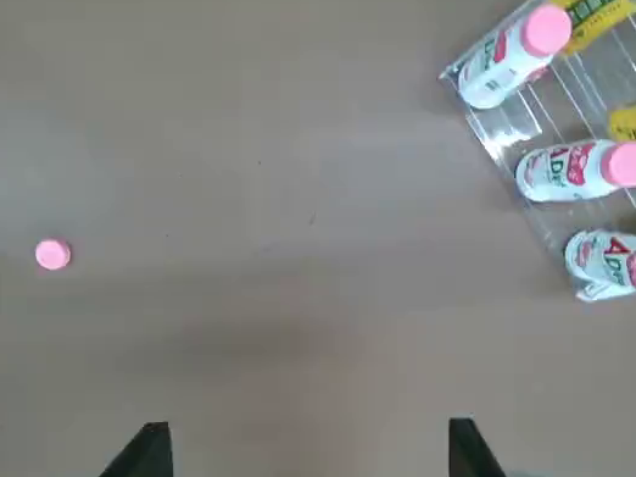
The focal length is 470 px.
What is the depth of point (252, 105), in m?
0.601
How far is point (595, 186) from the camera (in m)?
0.451
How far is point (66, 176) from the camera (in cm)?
61.0
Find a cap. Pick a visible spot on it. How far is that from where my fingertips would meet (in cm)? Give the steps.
Where the fingertips would meet: at (314, 423), depth ≈ 15.6 cm
Cap: at (51, 254), depth ≈ 61.8 cm
Ahead = object depth - fingertip depth = 61.8 - 15.6 = 46.2 cm
Right of the fingertips ≈ -37.2 cm
Down from the fingertips ≈ -6.0 cm
Distance = √(ahead² + right² + down²) = √(46.2² + (-37.2)² + (-6.0)²) = 59.6 cm
